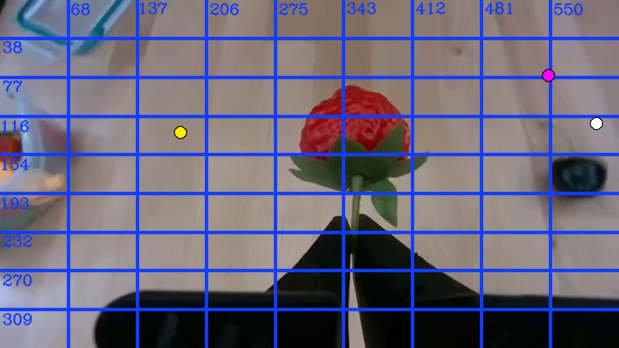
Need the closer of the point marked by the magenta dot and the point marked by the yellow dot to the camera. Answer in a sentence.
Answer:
That would be the point marked by the magenta dot.
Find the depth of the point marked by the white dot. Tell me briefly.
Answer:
Roughly 19.1 centimeters.
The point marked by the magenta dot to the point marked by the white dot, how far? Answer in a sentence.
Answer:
The distance is about 4.2 centimeters.
